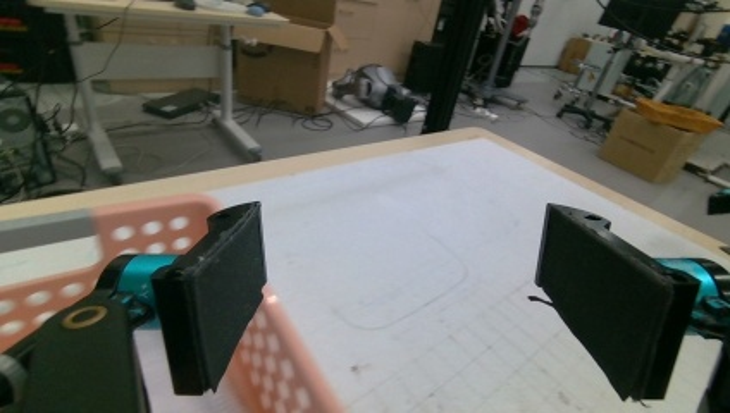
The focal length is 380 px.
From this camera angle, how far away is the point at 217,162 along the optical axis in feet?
5.594

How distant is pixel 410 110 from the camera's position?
97.47 inches

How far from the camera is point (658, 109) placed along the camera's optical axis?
7.579 feet

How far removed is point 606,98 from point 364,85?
9.119 ft

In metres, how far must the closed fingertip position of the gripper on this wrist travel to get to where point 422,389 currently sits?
0.175

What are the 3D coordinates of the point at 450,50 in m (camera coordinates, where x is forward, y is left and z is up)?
(1.381, -0.314, 0.577)

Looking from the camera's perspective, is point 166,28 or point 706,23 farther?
point 706,23

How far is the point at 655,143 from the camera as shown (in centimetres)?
233.7

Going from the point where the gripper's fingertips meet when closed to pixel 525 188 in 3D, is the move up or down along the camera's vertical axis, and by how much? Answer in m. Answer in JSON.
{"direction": "up", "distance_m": 0.033}

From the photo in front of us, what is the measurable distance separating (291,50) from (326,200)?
6.568ft

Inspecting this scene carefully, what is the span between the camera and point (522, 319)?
0.314 m

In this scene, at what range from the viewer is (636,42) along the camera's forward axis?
3.136m

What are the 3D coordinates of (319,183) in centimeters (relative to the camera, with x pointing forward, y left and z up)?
(44.3, 5.4, 2.7)

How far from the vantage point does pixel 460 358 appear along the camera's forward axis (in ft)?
0.885

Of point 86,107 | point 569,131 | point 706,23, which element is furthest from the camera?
point 706,23

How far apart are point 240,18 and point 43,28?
827mm

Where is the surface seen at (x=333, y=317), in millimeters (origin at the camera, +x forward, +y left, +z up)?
(281, 24, -84)

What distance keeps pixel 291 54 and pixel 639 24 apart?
2667mm

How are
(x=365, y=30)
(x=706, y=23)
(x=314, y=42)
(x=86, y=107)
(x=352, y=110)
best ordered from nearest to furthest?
(x=86, y=107), (x=314, y=42), (x=352, y=110), (x=365, y=30), (x=706, y=23)

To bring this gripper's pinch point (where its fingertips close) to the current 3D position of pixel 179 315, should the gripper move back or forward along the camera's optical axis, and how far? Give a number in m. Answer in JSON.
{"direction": "back", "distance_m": 0.052}

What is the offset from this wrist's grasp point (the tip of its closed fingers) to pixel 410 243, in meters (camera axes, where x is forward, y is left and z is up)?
(0.262, -0.036, -0.030)

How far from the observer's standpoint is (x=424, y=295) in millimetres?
318

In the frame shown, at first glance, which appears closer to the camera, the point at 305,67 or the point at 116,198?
the point at 116,198

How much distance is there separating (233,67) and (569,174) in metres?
2.221

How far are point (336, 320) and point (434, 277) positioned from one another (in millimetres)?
105

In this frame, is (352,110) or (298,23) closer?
(298,23)

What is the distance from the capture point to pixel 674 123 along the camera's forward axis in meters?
2.277
